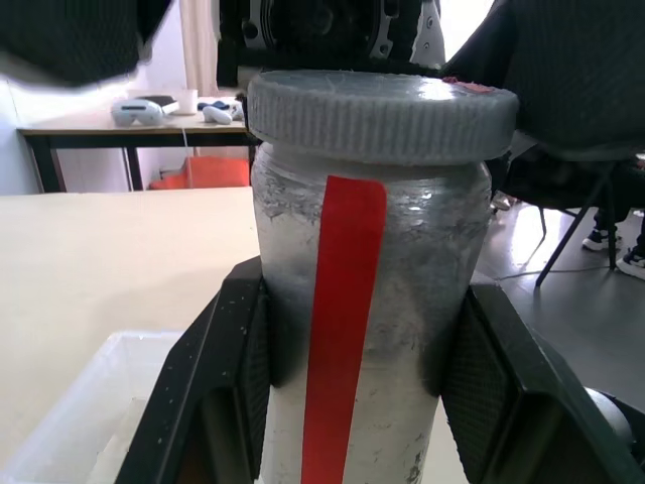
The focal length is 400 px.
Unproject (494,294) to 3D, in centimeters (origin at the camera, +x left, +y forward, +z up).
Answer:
(-3.3, 7.6, -1.0)

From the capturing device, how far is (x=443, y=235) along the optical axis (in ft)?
0.210

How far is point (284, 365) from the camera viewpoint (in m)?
0.081

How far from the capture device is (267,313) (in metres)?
0.081

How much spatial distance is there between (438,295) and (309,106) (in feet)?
0.125

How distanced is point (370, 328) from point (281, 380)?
1.07 inches

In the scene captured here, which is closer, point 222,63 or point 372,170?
point 372,170

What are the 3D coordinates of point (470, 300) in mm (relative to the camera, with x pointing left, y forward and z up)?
(-28, 76, -12)

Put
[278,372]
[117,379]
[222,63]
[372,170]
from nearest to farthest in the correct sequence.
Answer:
[372,170] < [278,372] < [222,63] < [117,379]

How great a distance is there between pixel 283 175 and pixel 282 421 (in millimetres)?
55

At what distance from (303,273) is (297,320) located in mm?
10

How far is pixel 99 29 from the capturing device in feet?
0.240

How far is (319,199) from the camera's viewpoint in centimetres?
6.3

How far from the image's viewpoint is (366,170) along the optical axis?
0.061m

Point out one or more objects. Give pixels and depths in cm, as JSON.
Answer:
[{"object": "jar", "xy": [369, 334], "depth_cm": 6.9}, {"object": "lid", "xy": [381, 112], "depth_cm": 5.6}]

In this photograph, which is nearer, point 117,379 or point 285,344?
point 285,344

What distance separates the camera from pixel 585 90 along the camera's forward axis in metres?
0.062

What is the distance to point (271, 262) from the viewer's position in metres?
0.074
